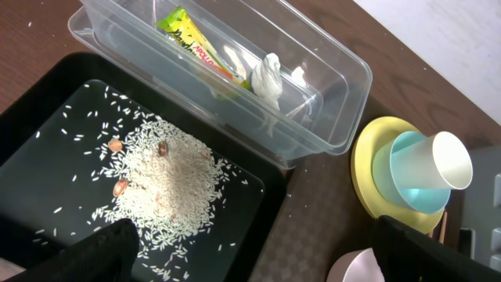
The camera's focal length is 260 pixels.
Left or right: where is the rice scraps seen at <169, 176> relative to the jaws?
left
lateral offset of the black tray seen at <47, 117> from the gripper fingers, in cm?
left by 21.2 cm
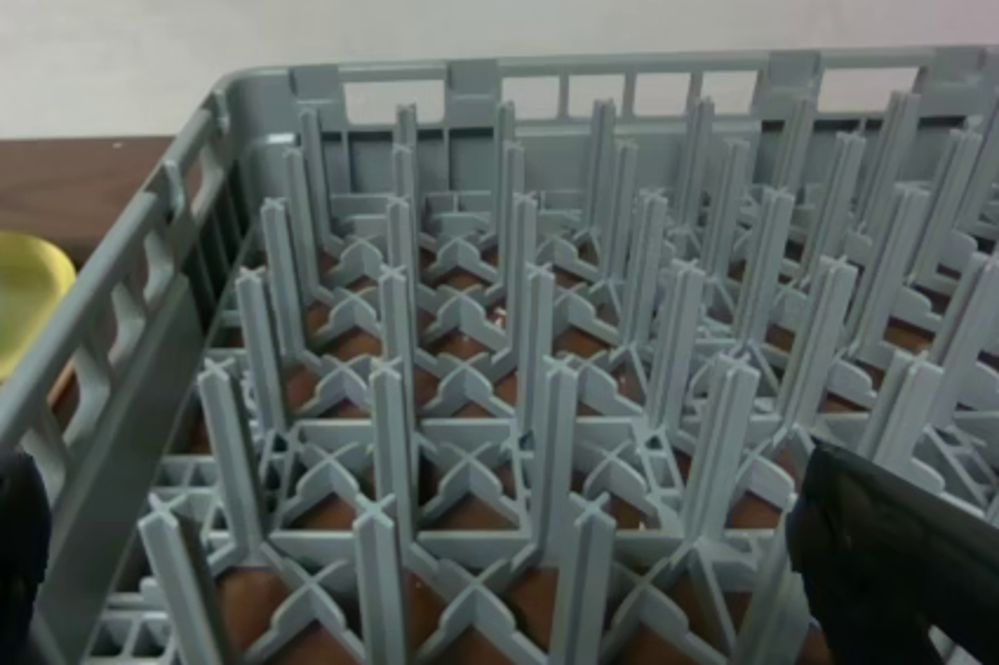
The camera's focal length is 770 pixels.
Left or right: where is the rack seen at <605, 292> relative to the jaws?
right
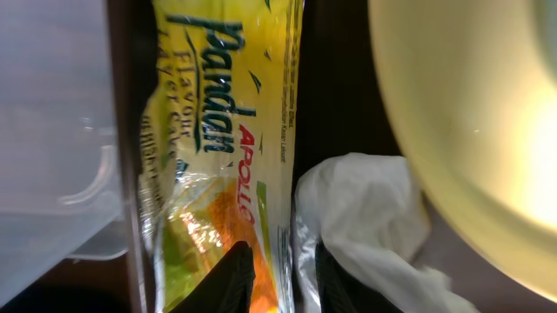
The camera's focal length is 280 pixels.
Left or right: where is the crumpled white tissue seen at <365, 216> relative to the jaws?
right
